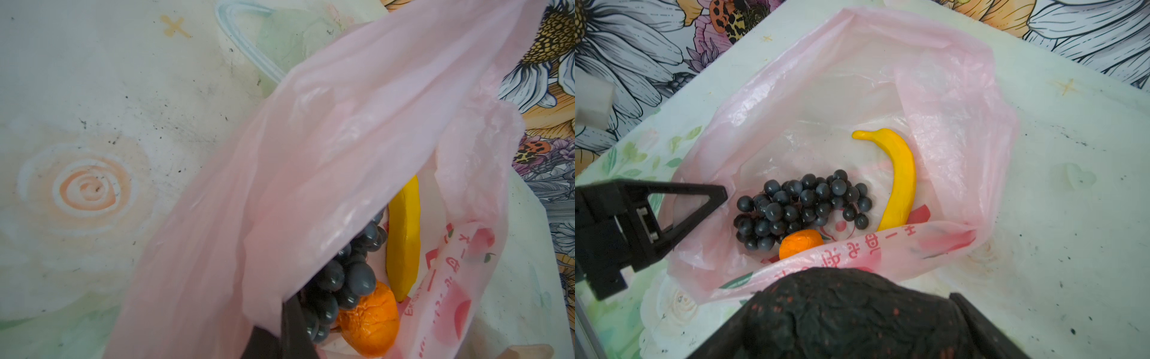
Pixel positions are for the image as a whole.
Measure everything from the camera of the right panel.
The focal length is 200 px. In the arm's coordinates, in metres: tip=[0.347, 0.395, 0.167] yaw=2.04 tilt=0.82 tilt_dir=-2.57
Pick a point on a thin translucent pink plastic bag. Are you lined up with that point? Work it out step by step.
Thin translucent pink plastic bag: at (948, 93)
Spot straight below the gripper: (854, 305)
Gap right in the picture ≈ 0.089 m
Gap up in the picture ≈ 0.170 m
Picture right, in the arm's axes = (cos(yaw), sin(yaw)) = (cos(2.04), sin(2.04)) = (-0.452, 0.892)
Picture up, in the arm's axes = (-sin(yaw), cos(yaw)) = (-0.892, -0.452)
Move = gap right × picture right + gap up × picture up = 0.089 × (-0.452, 0.892) + 0.170 × (-0.892, -0.452) = (-0.192, 0.003) m
Target = tip + move = (0.347, 0.395) + (-0.192, 0.003) = (0.155, 0.398) m
Length of the move = √((-0.192)² + 0.003²) = 0.192 m
Lined up (within 0.02 m)? 0.192 ≥ 0.02, so no
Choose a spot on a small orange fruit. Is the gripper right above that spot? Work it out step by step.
Small orange fruit: at (800, 242)
Spot straight below the gripper: (854, 305)
Gap right in the picture ≈ -0.069 m
Gap up in the picture ≈ 0.039 m
Picture right, in the arm's axes = (cos(yaw), sin(yaw)) = (cos(2.04), sin(2.04)) = (-0.452, 0.892)
Picture up, in the arm's axes = (-sin(yaw), cos(yaw)) = (-0.892, -0.452)
Move = gap right × picture right + gap up × picture up = -0.069 × (-0.452, 0.892) + 0.039 × (-0.892, -0.452) = (-0.004, -0.079) m
Target = tip + move = (0.347, 0.395) + (-0.004, -0.079) = (0.343, 0.316) m
Length of the move = √((-0.004)² + (-0.079)²) = 0.079 m
Lined up (within 0.02 m)? 0.079 ≥ 0.02, so no
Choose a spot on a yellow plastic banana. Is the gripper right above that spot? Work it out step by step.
Yellow plastic banana: at (901, 174)
Spot straight below the gripper: (854, 305)
Gap right in the picture ≈ 0.045 m
Gap up in the picture ≈ 0.116 m
Picture right, in the arm's axes = (cos(yaw), sin(yaw)) = (cos(2.04), sin(2.04)) = (-0.452, 0.892)
Picture up, in the arm's axes = (-sin(yaw), cos(yaw)) = (-0.892, -0.452)
Move = gap right × picture right + gap up × picture up = 0.045 × (-0.452, 0.892) + 0.116 × (-0.892, -0.452) = (-0.124, -0.012) m
Target = tip + move = (0.347, 0.395) + (-0.124, -0.012) = (0.223, 0.383) m
Length of the move = √((-0.124)² + (-0.012)²) = 0.125 m
Lined up (within 0.02 m)? 0.125 ≥ 0.02, so no
